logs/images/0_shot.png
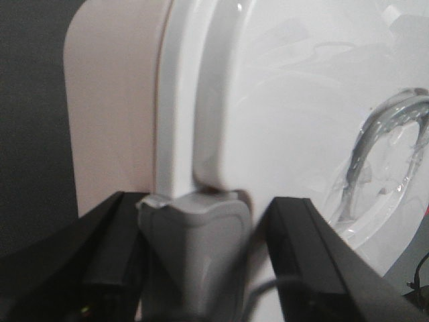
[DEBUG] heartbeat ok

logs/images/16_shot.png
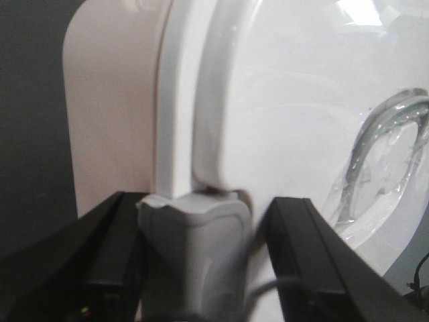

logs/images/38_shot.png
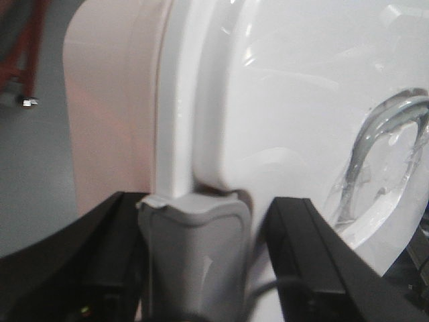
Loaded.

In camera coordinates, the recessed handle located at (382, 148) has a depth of 6.7 in.
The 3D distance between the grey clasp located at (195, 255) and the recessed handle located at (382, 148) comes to 4.9 in.
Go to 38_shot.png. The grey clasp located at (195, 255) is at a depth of 3.5 in.
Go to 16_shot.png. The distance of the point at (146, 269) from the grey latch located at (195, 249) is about 0.8 in.
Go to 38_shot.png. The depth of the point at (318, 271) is 3.0 in.
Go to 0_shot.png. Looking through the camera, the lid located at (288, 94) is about 4.0 in away.
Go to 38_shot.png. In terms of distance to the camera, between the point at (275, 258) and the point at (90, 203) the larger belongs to the point at (90, 203).
